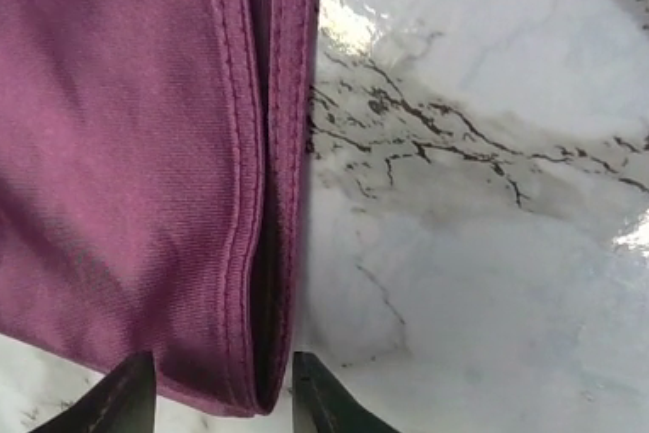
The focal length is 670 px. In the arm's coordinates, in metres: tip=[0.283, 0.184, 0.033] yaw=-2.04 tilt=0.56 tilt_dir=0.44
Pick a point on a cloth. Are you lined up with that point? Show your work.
Cloth: pixel (4, 99)
Spot straight below the gripper: (238, 348)
Error right in the image: about -0.062 m
Error up in the image: about 0.050 m
Image right, in the arm's axes = (cos(yaw), sin(yaw)) = (cos(-2.04), sin(-2.04)) = (-0.452, -0.892)
Image up, in the arm's axes = (-sin(yaw), cos(yaw)) = (0.892, -0.452)
Move = error right * image right + error up * image up = -0.062 * (-0.452, -0.892) + 0.050 * (0.892, -0.452) = (0.073, 0.033) m
Target = tip + move = (0.283, 0.184) + (0.073, 0.033) = (0.356, 0.217) m
Distance to move = sqrt(0.073^2 + 0.033^2) = 0.080 m
Lined up (within 0.02 m)? 0.080 >= 0.02, so no
